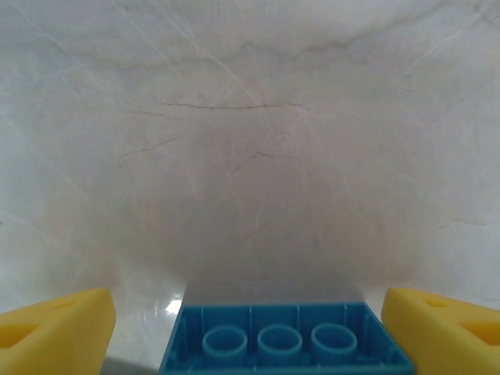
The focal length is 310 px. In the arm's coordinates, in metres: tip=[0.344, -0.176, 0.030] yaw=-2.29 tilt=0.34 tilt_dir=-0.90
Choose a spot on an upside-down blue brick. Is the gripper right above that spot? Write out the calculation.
Upside-down blue brick: pixel (285, 340)
Spot straight below the gripper: (245, 288)
Gap right in the image: about 0.011 m
Gap up in the image: about -0.010 m
Image right, in the arm's axes = (cos(yaw), sin(yaw)) = (cos(-2.29), sin(-2.29)) = (-0.659, -0.752)
Image up, in the arm's axes = (-sin(yaw), cos(yaw)) = (0.752, -0.659)
Move = gap right * image right + gap up * image up = 0.011 * (-0.659, -0.752) + (-0.010) * (0.752, -0.659) = (-0.015, -0.002) m
New position = tip + move = (0.344, -0.176) + (-0.015, -0.002) = (0.329, -0.178) m
Distance to move = sqrt((-0.015)^2 + (-0.002)^2) = 0.015 m
Lined up (within 0.02 m)? 0.015 < 0.02, so yes
